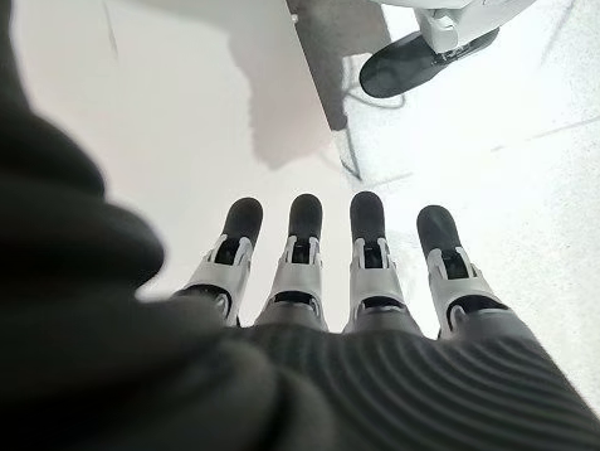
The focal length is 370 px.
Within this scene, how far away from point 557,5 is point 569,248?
1.137ft

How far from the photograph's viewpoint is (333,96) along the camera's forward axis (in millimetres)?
595

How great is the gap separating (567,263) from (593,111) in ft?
0.744

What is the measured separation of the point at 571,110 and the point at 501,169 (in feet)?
0.390

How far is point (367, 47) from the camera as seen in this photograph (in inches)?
22.10

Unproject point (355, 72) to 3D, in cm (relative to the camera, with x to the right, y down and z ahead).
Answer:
(8.7, -24.0, 57.7)

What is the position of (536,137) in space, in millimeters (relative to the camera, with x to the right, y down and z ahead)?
(345, -128, 536)

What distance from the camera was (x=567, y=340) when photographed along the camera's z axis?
0.601m

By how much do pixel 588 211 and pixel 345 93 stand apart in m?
0.403

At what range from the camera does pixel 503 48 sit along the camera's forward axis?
1.695ft

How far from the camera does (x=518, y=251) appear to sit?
585 millimetres

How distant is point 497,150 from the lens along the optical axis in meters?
0.555

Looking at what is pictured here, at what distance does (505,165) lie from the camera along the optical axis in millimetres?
557

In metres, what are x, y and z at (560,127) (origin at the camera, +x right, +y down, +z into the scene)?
(0.373, -0.140, 0.525)

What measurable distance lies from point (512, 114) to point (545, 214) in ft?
0.527

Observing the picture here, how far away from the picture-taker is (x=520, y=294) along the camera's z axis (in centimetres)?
60.3

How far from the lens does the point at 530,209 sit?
565mm

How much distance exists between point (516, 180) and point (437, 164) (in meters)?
0.117
